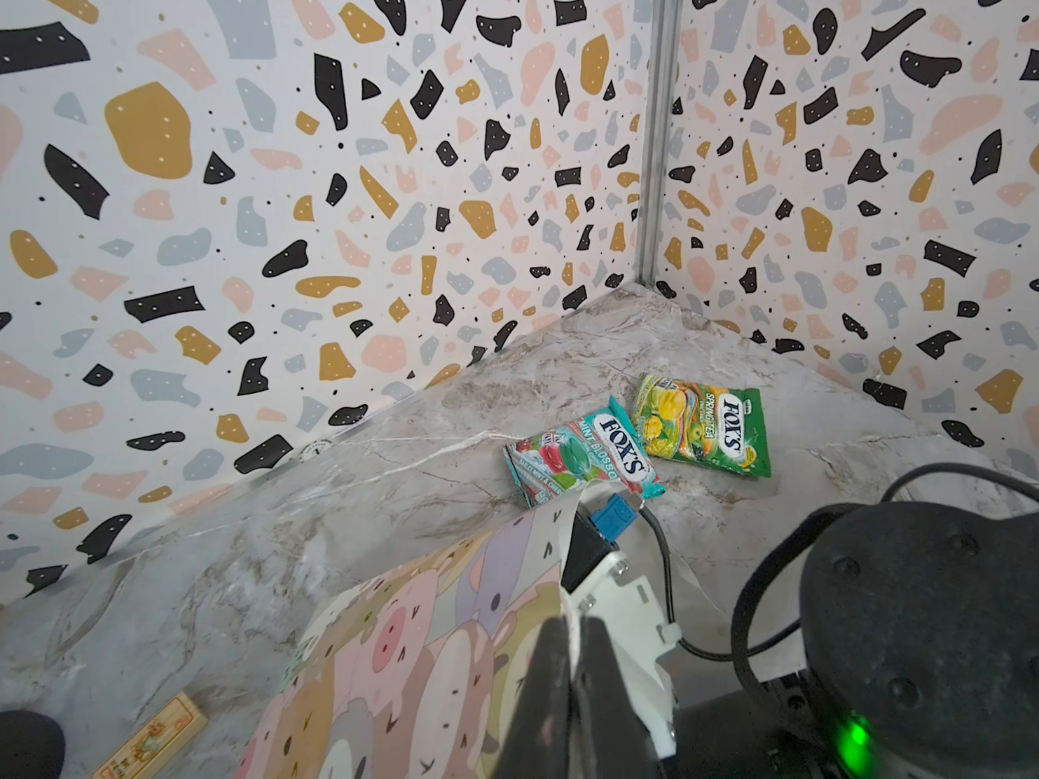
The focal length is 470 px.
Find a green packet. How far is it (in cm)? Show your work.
Position in the image: (698, 424)
Edges: (631, 415), (766, 433)
Apparent size = √((766 − 631)² + (433 − 415)²) = 136 px
Actual size ≈ 16.2 cm
Depth = focal length × actual size / apparent size = 470 × 16.2 / 136 = 56.0 cm
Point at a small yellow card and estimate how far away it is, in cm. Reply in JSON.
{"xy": [180, 719], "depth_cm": 35.0}
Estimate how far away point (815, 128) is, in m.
0.62
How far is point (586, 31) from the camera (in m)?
0.61
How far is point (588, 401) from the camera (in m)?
0.63
